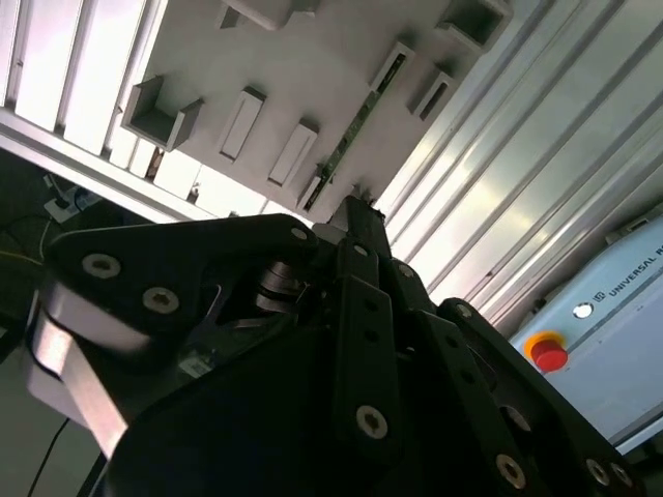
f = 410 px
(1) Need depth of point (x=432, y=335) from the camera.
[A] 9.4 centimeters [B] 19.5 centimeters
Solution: [A] 9.4 centimeters
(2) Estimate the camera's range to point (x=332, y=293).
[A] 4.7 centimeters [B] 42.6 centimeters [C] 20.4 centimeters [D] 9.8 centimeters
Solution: [D] 9.8 centimeters
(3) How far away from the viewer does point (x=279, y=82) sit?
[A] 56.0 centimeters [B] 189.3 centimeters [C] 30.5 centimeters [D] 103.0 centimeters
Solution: [C] 30.5 centimeters
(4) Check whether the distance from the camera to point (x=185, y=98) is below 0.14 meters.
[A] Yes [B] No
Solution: [B] No
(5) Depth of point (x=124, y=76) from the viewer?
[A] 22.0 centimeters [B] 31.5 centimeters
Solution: [B] 31.5 centimeters
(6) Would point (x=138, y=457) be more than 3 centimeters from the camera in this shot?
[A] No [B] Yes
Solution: [B] Yes
